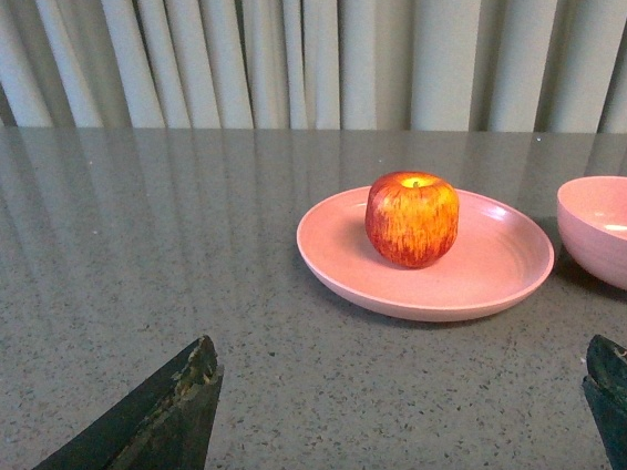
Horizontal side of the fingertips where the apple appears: right
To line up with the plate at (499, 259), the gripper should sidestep right.
